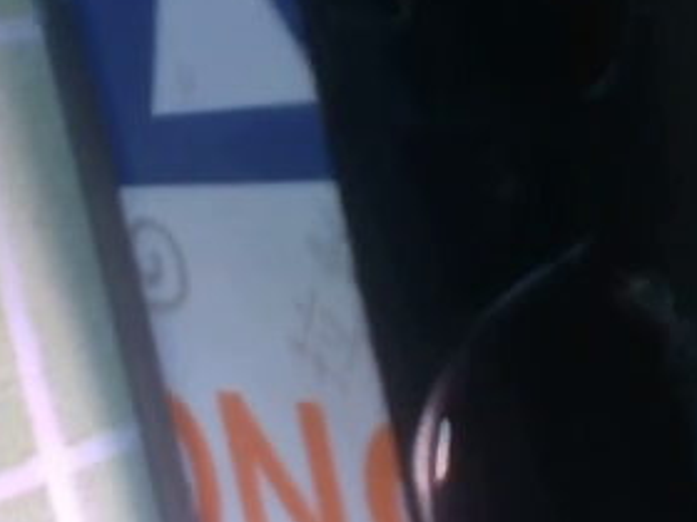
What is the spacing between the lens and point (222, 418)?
0.505 feet

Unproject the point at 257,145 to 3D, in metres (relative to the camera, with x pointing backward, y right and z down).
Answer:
(-0.138, -0.008, -0.011)

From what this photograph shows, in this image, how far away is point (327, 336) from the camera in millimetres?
136

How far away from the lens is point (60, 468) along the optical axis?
170 millimetres

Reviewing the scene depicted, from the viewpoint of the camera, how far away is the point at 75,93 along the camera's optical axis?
6.68 inches

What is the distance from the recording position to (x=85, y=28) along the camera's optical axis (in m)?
0.158

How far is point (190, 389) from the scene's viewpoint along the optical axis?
15.8 cm

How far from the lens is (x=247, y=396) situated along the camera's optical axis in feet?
0.489

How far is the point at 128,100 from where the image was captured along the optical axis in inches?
6.05

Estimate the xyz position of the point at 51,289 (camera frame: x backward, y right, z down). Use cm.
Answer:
(-16.9, -3.3, 0.3)

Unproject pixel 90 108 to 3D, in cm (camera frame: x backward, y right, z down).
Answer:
(-16.8, -2.9, -1.7)

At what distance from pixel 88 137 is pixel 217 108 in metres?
0.032

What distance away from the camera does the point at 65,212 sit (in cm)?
17.1
